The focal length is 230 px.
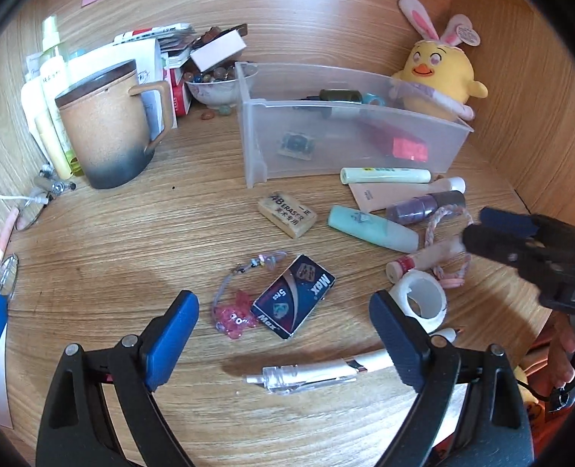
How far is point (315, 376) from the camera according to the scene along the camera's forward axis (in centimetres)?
10.1

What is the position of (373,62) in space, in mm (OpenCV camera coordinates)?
(173, -342, 348)

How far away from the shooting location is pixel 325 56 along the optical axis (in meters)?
0.330

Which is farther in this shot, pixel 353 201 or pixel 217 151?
pixel 217 151

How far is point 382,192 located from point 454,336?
0.449 ft

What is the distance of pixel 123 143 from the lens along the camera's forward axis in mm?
161

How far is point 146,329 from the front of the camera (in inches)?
2.88

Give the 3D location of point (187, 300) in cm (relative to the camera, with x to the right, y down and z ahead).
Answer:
(-4.6, 3.1, 9.7)

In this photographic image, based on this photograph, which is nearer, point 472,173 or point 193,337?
point 193,337

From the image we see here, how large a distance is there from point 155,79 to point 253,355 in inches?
10.67

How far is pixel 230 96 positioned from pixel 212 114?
37 millimetres

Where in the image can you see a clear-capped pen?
(314, 373)

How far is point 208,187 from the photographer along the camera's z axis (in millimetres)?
195

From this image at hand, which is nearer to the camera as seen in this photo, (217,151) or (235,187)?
(235,187)

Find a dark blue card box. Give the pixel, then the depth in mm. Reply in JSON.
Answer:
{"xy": [293, 296], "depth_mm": 128}

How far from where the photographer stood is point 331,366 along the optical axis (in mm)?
104

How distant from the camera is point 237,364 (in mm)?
111

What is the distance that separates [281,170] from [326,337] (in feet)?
0.453

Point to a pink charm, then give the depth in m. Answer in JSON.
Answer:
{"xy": [233, 316], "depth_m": 0.121}

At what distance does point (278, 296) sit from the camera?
4.95 inches
